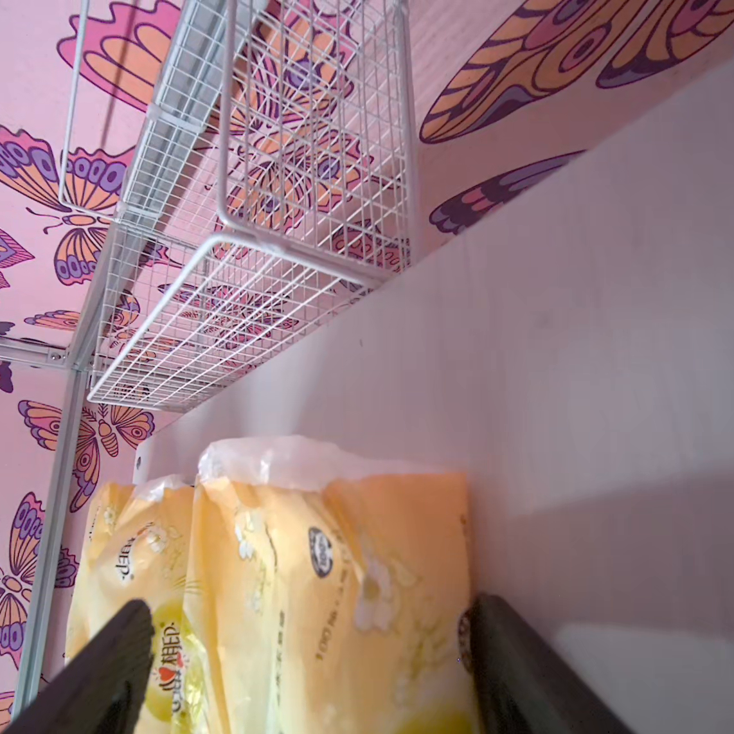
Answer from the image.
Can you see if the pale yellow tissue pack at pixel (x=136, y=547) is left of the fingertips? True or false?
True.
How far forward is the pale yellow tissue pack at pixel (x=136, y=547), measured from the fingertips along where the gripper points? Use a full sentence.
Along where the gripper points, the separation between its tips and the pale yellow tissue pack at pixel (x=136, y=547) is 7.3 centimetres.
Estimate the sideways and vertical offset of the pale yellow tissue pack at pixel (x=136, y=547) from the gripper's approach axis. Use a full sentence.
Move the gripper 7.7 centimetres to the left and 5.6 centimetres down.
